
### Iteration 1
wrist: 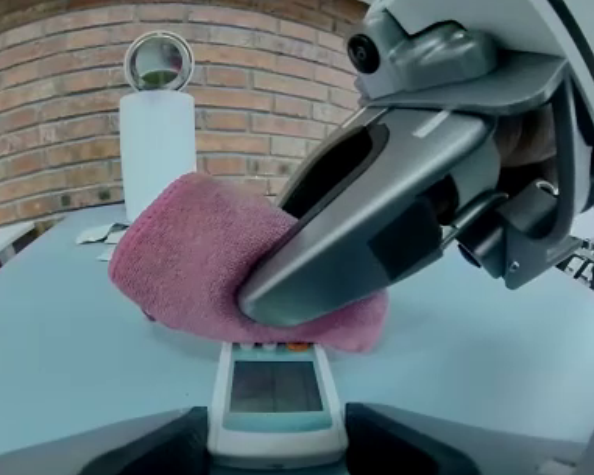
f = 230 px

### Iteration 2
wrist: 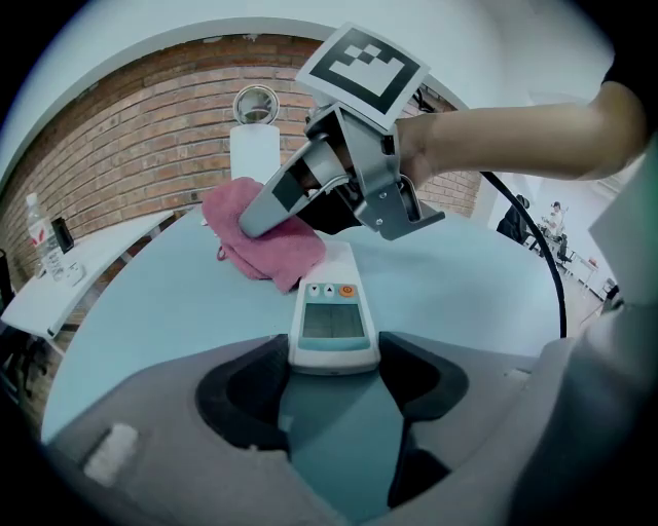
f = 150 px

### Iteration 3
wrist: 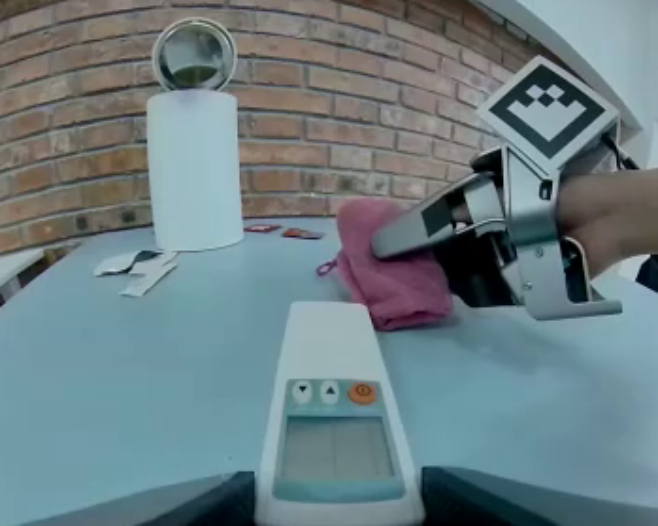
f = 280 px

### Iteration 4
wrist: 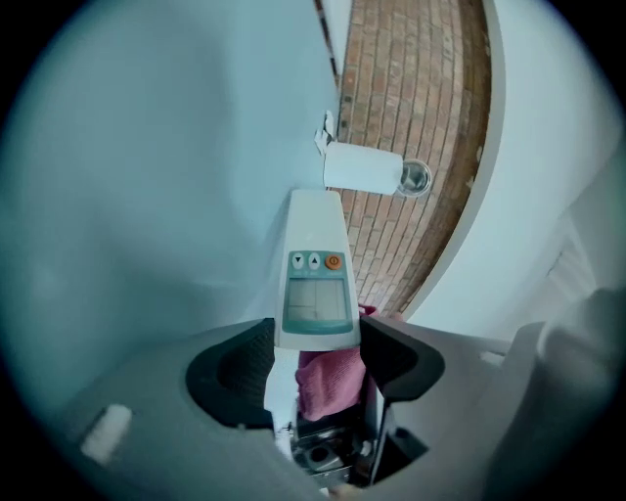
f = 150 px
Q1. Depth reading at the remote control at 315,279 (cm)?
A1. 10.1 cm or so.

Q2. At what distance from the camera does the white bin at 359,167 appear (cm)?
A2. Its depth is about 36.4 cm.

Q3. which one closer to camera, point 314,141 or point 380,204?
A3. The nearer one is point 314,141.

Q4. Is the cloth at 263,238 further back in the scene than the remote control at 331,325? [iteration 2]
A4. yes

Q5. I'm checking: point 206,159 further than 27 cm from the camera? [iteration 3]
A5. yes

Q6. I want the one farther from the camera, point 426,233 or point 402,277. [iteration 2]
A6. Point 426,233 lies farther out.

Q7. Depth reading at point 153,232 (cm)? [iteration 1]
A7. Around 10.2 cm.

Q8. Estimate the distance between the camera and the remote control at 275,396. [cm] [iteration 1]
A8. Maybe 8.8 cm.

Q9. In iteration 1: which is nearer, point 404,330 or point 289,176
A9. Point 404,330 is the nearer one.

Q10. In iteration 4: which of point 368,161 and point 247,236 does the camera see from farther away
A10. Point 368,161, I'd say.

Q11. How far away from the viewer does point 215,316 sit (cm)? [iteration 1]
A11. About 10.3 cm.

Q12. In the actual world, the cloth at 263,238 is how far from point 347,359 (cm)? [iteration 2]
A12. 12.8 cm or so.

